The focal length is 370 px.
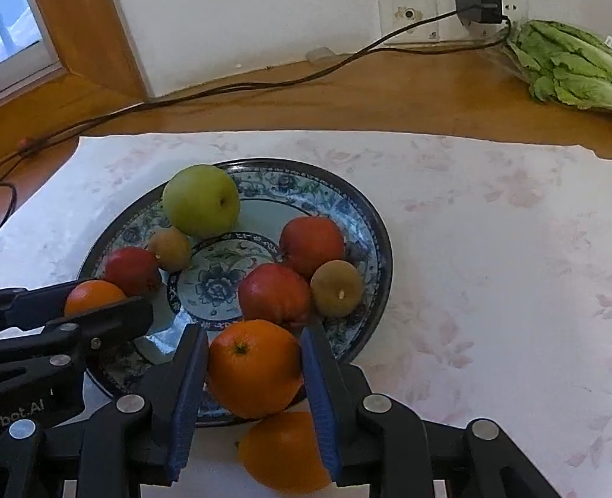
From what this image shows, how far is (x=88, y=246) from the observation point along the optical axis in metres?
0.23

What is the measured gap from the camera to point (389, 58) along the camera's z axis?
1.372 ft

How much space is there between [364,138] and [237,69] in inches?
10.01

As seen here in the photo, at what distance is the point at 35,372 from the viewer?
7.9 centimetres

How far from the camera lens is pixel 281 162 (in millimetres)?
236

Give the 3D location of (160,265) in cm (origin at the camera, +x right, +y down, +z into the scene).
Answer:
(-7.9, 0.9, 18.9)

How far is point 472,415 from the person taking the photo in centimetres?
13.3

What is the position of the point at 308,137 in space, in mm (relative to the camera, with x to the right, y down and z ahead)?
(3, -93, 298)

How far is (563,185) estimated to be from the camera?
215 millimetres

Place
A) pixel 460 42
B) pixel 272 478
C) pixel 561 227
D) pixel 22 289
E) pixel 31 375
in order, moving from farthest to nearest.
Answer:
pixel 460 42, pixel 561 227, pixel 22 289, pixel 272 478, pixel 31 375

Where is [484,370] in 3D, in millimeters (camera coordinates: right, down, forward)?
(82, 54, 146)

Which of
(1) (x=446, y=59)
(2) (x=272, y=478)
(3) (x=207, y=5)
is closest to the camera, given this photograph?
(2) (x=272, y=478)

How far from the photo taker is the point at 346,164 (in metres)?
0.26

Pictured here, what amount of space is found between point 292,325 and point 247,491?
0.07 meters

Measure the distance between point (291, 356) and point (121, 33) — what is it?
0.45 meters

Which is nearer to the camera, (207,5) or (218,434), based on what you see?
(218,434)

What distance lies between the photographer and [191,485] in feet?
0.41

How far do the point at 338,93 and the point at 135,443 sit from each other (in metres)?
0.37

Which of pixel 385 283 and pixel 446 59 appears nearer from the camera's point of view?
pixel 385 283

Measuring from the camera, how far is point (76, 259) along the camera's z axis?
8.81 inches

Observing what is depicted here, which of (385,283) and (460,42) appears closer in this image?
(385,283)

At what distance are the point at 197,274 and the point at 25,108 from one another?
42.7 centimetres
